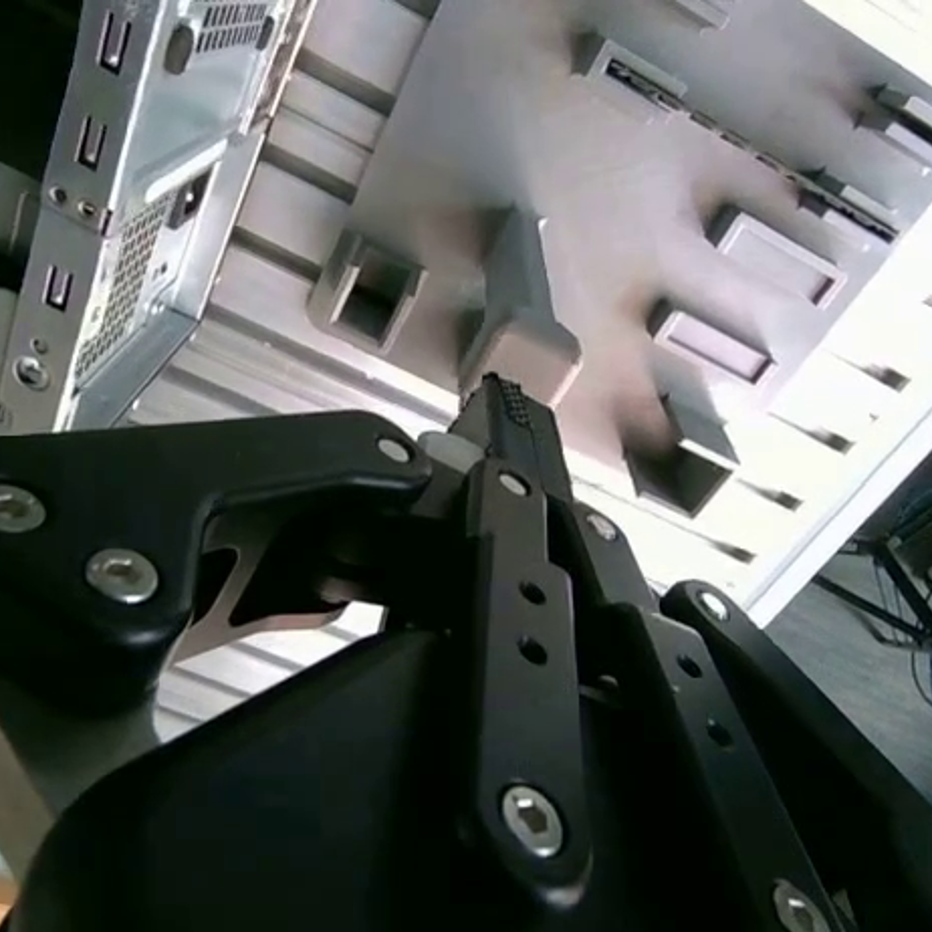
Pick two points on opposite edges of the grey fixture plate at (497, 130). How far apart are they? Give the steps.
Physical size ≈ 21.6 cm
Edge pixels: (401, 90), (850, 302)
Size in the image = √((850 - 401)² + (302 - 90)²) = 497 px
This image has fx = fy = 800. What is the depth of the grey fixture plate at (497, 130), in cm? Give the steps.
Depth = focal length × physical size / size in the image = 800 × 21.6 / 497 = 34.8 cm
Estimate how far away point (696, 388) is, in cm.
38.1
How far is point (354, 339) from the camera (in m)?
0.334
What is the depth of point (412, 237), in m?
0.350
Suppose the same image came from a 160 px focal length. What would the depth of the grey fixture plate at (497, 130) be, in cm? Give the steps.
Depth = focal length × physical size / size in the image = 160 × 21.6 / 497 = 7.0 cm
